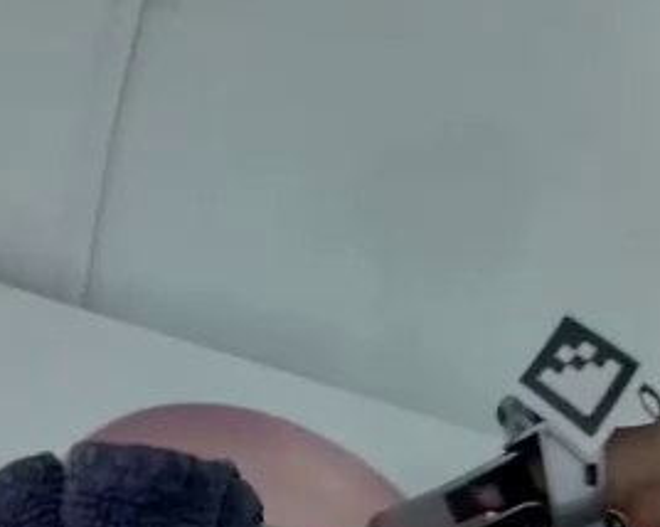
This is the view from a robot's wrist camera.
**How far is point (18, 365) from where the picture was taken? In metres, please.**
about 0.247 metres

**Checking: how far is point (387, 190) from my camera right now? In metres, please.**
about 0.526 metres

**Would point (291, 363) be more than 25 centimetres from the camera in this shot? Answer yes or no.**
yes

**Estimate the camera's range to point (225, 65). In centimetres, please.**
about 43.1 centimetres

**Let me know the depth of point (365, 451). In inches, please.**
about 14.8 inches

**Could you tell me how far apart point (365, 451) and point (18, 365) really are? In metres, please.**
about 0.366 metres

